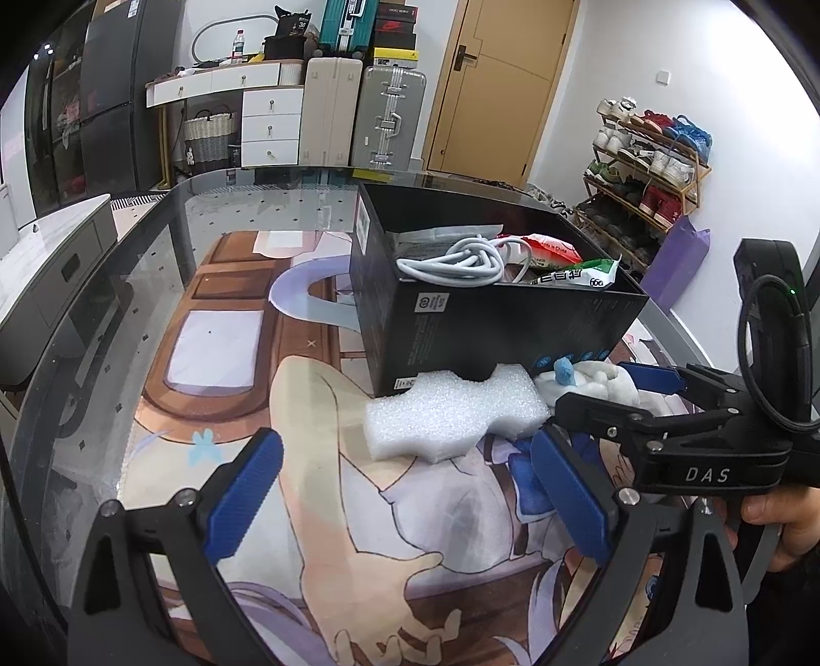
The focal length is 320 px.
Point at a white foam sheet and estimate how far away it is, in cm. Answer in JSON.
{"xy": [442, 417], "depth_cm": 13.6}
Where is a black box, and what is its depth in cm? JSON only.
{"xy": [416, 327], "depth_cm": 13.0}
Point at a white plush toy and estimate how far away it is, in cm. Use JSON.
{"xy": [602, 380], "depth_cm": 15.9}
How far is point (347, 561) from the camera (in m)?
0.102
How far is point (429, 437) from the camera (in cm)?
13.1
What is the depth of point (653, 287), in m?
1.114
